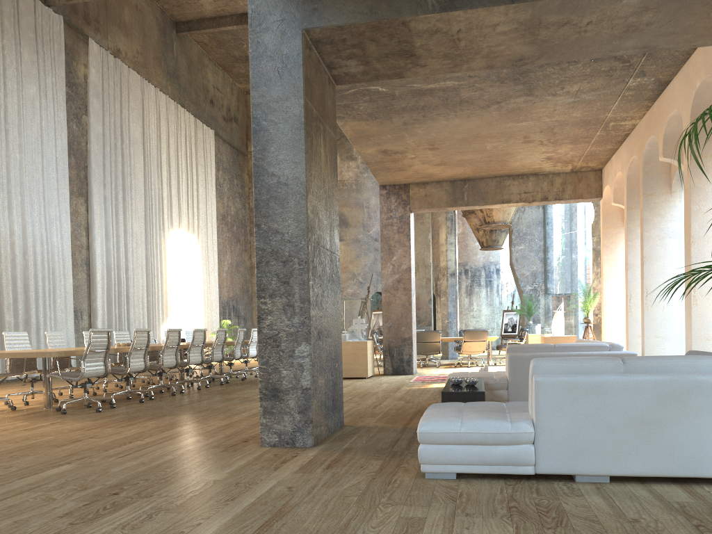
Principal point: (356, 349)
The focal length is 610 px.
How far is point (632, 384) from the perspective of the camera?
3.47 meters

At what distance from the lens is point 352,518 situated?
2973 millimetres

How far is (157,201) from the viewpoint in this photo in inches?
747

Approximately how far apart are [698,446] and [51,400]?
750cm

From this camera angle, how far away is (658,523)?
2779 millimetres

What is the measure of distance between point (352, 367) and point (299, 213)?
23.1 ft

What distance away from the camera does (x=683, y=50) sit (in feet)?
21.6

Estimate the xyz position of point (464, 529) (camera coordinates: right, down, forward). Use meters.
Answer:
(0.49, 0.81, 2.77)

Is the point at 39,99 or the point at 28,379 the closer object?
the point at 28,379

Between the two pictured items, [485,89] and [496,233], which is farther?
[496,233]

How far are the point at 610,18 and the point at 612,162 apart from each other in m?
6.51

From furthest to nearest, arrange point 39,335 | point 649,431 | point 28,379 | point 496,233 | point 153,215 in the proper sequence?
point 496,233
point 153,215
point 39,335
point 28,379
point 649,431

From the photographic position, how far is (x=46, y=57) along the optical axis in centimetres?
1422

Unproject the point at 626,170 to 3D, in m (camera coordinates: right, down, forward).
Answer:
(4.29, -2.83, 9.68)

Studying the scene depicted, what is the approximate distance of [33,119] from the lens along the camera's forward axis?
1373 centimetres

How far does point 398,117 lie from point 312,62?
3.65 m

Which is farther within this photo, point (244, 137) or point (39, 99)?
point (244, 137)

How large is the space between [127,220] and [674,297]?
1424 centimetres

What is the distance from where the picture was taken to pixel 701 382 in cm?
340

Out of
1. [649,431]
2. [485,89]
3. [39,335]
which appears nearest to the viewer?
[649,431]

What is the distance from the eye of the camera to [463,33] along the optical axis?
16.0ft

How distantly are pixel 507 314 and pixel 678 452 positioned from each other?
59.9ft

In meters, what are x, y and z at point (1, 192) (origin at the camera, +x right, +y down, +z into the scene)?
(-7.42, -3.30, 12.80)
